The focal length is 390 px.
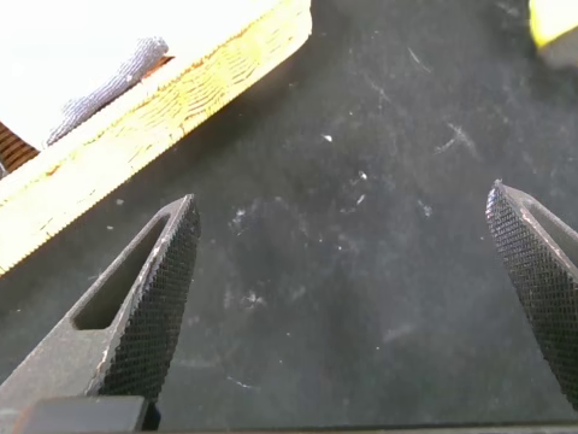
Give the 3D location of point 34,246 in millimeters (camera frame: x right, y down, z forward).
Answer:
(-156, 18, 247)

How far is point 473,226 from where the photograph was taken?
0.259 meters

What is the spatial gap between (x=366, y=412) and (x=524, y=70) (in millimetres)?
273

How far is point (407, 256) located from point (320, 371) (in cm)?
9.2

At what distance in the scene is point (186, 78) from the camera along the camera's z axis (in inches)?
8.71

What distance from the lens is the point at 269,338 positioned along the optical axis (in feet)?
0.786

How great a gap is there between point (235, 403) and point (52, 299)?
0.128m

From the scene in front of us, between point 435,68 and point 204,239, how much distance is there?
209 mm

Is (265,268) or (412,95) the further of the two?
(412,95)

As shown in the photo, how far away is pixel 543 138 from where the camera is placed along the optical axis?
275 millimetres

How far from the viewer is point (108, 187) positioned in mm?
253

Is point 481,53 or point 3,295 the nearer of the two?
point 3,295

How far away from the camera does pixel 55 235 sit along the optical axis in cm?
25.2

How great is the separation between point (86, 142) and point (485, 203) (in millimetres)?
249

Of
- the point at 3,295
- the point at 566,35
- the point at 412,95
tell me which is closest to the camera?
the point at 566,35

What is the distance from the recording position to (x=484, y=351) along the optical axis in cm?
24.1

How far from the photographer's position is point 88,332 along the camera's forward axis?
0.074 meters

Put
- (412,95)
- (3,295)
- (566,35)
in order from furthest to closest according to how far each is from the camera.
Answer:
1. (412,95)
2. (3,295)
3. (566,35)

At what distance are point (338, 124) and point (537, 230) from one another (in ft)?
0.640

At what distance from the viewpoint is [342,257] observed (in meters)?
0.251

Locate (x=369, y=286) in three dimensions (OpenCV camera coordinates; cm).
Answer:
(5.2, 4.4, 24.8)

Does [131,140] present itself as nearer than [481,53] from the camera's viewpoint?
Yes

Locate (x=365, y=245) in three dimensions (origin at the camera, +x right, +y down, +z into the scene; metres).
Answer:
(0.051, 0.019, 0.253)
